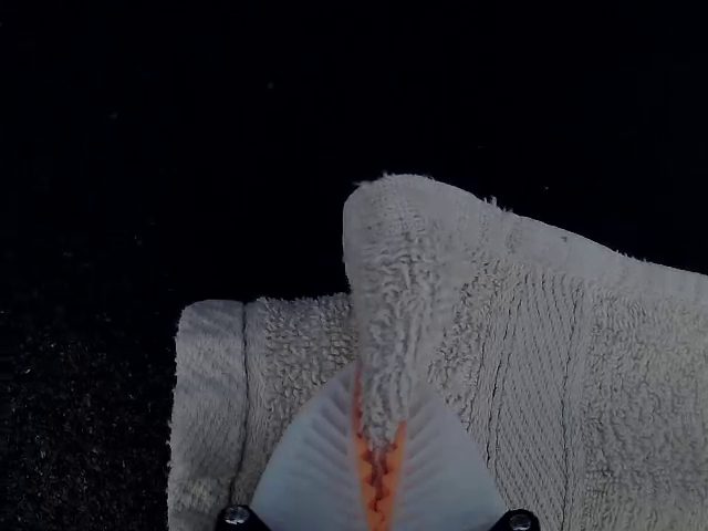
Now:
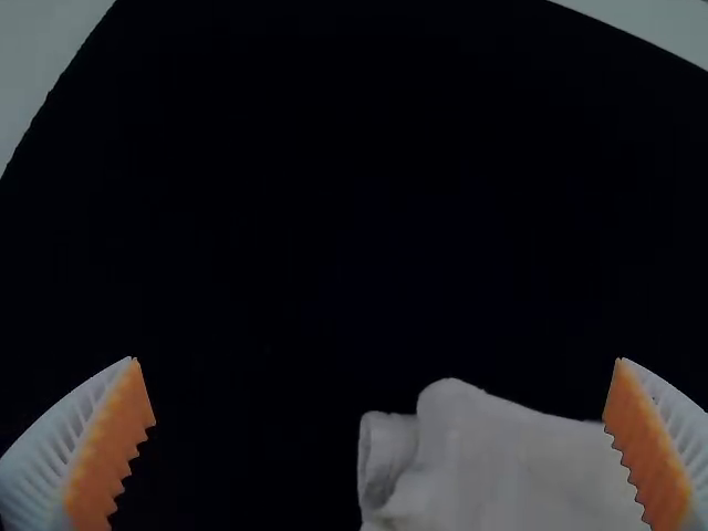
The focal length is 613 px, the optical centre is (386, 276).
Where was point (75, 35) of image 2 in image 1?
out of view
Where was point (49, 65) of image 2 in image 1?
out of view
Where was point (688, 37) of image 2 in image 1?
out of view
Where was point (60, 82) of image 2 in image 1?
out of view
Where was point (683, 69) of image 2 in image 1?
out of view
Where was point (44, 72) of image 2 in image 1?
out of view
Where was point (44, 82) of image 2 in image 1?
out of view
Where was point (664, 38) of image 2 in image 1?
out of view
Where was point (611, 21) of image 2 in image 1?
out of view
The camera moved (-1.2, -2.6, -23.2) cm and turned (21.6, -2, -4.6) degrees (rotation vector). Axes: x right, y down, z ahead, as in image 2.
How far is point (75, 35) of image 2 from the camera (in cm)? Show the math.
In image 1: out of view, so can't triangulate
Depth ≈ 45.8 cm
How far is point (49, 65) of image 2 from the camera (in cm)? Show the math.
In image 1: out of view, so can't triangulate
Depth ≈ 43.5 cm
